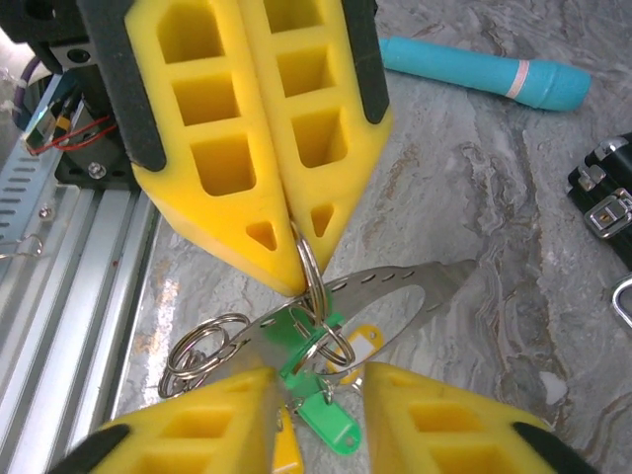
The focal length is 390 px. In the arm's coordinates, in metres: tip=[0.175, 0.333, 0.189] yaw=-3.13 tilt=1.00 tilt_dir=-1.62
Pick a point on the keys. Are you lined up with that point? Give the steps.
Keys: at (321, 421)
Where the gripper would land if lowered vertically: (294, 438)
Offset right in the picture ≈ 0.016 m
Offset up in the picture ≈ 0.009 m
Picture right, in the arm's axes = (cos(yaw), sin(yaw)) = (cos(-3.13), sin(-3.13)) = (-1.000, -0.012)
Picture up, in the arm's axes = (-sin(yaw), cos(yaw)) = (0.012, -1.000)
Move = offset right × picture right + offset up × picture up = 0.016 × (-1.000, -0.012) + 0.009 × (0.012, -1.000) = (-0.016, -0.009) m
New position = tip + move = (0.175, 0.333) + (-0.016, -0.009) = (0.159, 0.324) m
Distance to move = √((-0.016)² + (-0.009)²) = 0.018 m
Lined up (within 0.02 m)? 0.018 < 0.02, so yes
